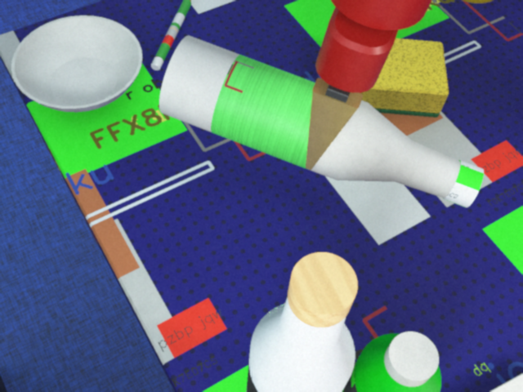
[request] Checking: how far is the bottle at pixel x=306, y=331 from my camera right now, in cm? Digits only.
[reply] 29.2
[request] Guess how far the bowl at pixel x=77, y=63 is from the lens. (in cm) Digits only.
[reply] 64.7
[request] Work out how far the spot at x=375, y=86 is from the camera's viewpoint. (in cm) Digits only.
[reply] 60.5
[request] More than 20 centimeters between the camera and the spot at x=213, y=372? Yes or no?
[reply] Yes
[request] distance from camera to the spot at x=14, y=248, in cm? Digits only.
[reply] 140.7
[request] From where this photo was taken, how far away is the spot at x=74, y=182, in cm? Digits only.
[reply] 57.3
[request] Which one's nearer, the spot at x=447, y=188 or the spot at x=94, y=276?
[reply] spot at x=447, y=188
